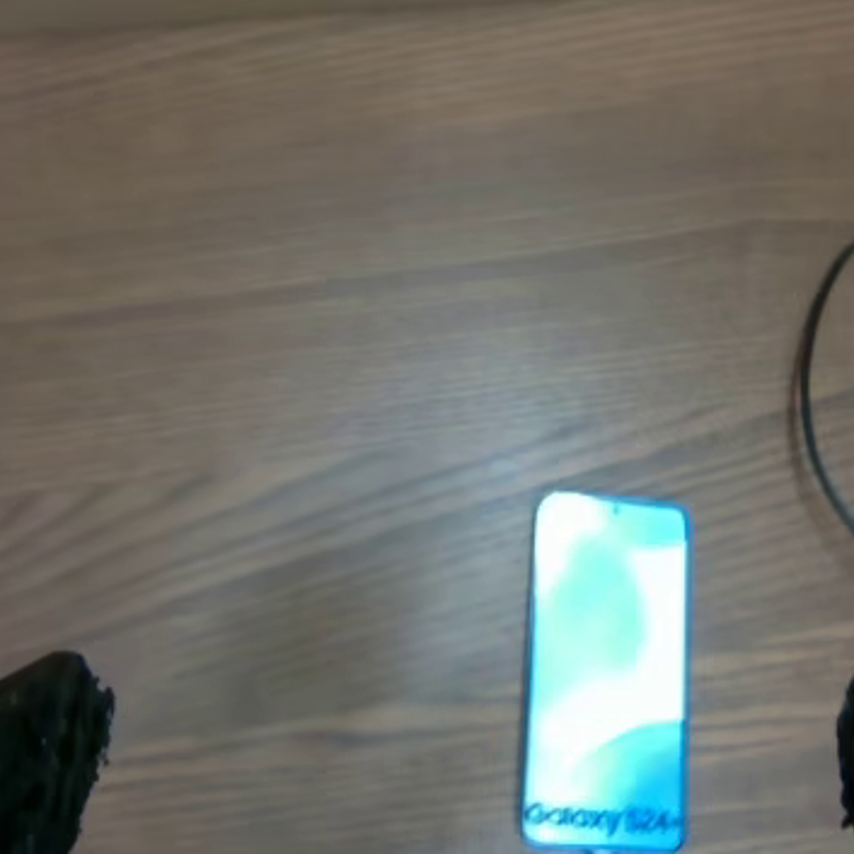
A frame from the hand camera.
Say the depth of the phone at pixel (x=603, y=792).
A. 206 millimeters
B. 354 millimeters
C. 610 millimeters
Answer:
B. 354 millimeters
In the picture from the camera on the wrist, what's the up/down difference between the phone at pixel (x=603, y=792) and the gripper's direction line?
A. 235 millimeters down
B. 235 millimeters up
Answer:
A. 235 millimeters down
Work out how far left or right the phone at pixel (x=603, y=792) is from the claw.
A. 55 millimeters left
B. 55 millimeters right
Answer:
B. 55 millimeters right
